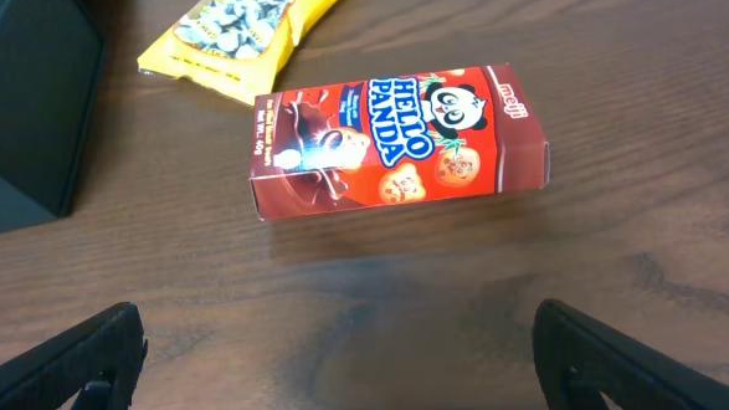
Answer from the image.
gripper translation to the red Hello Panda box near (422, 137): Right 4.3 cm, then up 1.2 cm, then forward 11.2 cm.
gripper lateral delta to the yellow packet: Left 7.4 cm.
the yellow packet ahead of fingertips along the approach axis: 22.1 cm.
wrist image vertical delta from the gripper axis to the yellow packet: Up 4.2 cm.
